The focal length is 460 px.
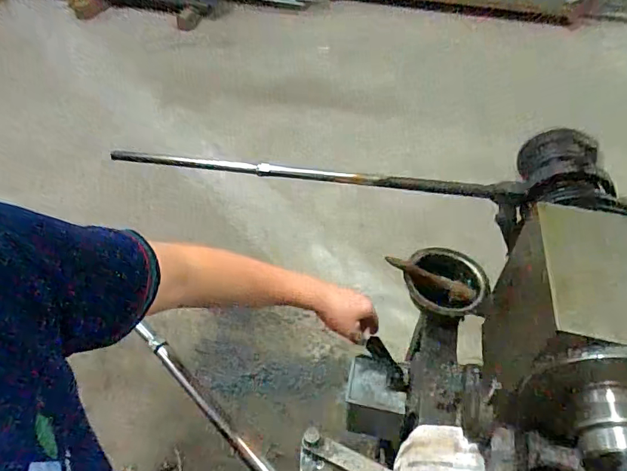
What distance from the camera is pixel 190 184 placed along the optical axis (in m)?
1.931

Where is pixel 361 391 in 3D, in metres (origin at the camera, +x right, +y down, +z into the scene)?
(0.075, 0.245, 0.716)

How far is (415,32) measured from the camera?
0.339m

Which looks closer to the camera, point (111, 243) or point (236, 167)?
point (111, 243)

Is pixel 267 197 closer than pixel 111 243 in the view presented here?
No

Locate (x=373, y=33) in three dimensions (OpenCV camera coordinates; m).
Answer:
(0.048, -0.160, 0.362)

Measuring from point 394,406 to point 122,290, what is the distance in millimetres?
462

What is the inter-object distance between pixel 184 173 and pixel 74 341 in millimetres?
1576

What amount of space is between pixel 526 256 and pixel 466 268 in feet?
0.718

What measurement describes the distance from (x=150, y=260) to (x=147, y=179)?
166.9 cm

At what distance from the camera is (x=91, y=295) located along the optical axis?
1.235 ft

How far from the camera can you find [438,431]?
1.975ft

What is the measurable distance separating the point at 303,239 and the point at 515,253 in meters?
1.343

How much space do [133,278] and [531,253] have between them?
0.428 metres

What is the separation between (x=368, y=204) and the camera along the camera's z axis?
1635mm

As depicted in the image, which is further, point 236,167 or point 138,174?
point 138,174

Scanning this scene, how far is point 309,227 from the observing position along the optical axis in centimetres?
186.0

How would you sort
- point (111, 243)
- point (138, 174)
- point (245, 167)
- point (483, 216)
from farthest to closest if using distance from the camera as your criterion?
point (138, 174) > point (483, 216) > point (245, 167) > point (111, 243)

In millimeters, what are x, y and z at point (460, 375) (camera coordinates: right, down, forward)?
(211, 200, 655)

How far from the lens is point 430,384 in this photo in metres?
0.668

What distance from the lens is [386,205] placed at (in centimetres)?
153.3

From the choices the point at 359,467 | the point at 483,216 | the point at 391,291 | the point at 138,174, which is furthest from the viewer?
the point at 138,174

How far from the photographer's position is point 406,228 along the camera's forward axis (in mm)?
1670
